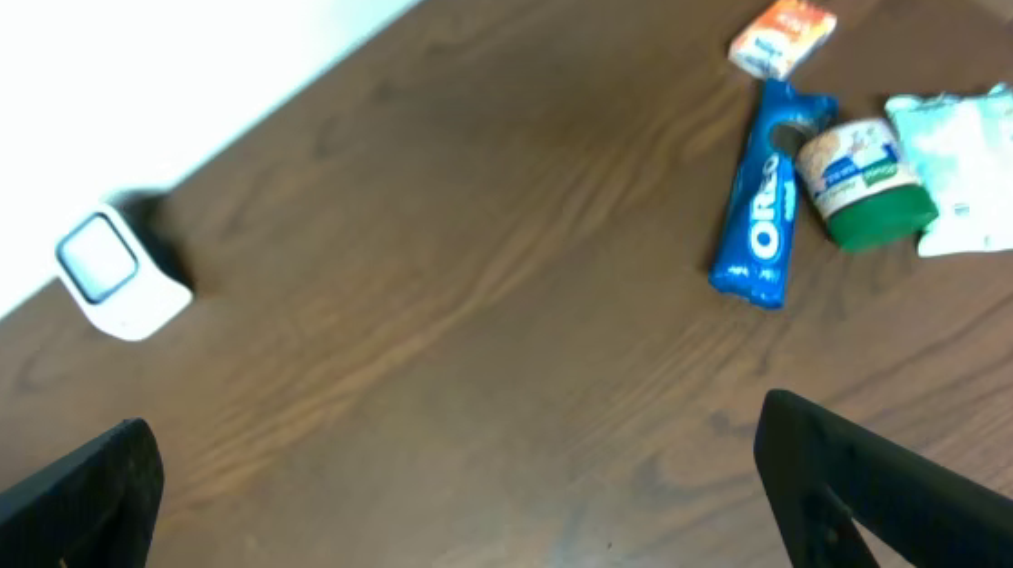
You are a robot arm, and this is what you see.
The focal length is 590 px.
[request] Considering only width, is the small orange packet at pixel x=783, y=39 too wide to pass between fingers opened to 3 centimetres?
[reply] yes
[request] So if the small orange packet at pixel x=783, y=39 were to go to where the blue Oreo packet at pixel x=757, y=213 is, what's that move in the camera's left/right, up/down and forward/back? Answer in centimetres.
[reply] 4.6 centimetres left; 15.6 centimetres down; 4.1 centimetres back
[request] To get the small orange packet at pixel x=783, y=39 to the round tub at pixel x=855, y=178, which way does it have to go in the frame: down or up?
[reply] down
[request] Is it left or right that the round tub at pixel x=855, y=178 needs to move in order to be horizontally centred in the image?
[reply] left
